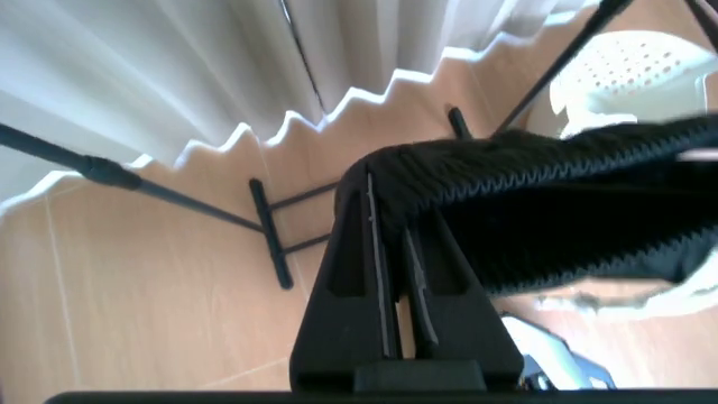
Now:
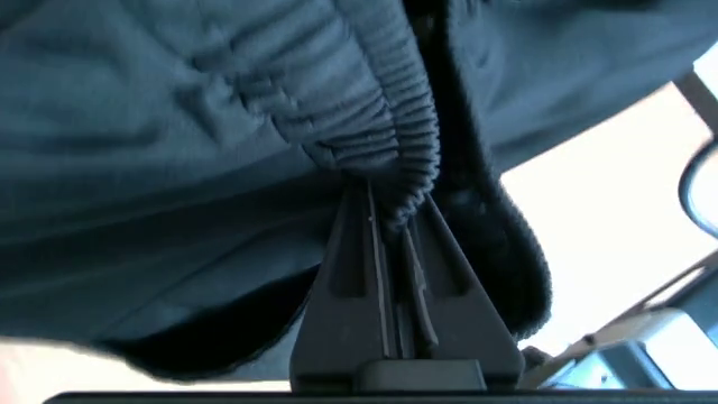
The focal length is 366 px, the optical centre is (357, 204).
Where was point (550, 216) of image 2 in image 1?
[637, 323]
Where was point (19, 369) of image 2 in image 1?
[100, 316]
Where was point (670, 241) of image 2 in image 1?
out of view
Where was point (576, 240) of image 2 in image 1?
[663, 358]
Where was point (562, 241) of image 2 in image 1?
[646, 355]
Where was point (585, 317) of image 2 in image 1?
out of view
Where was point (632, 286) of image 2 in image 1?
out of view
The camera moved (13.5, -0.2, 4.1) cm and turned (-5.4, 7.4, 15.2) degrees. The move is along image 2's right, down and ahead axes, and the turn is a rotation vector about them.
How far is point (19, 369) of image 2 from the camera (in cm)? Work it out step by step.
In image 1: (100, 316)
Lens distortion: small
With the camera's turn undone = (100, 316) rotated by (5.4, -7.4, -15.2) degrees = (72, 362)
Parallax in x = 72 - 19 = 53 px
Pixels from centre = 72 - 357 = -285 px
Depth = (focal length × move right - pixels from centre × move ahead) / parallax = (366 × 13.5 - (-285) × 4.1) / 53 = (4941 - (-1168.5)) / 53 = 6109.5 / 53 = 115.3 cm
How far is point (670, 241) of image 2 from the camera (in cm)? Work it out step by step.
In image 1: out of view, so can't triangulate
Estimated depth ≈ 127.9 cm
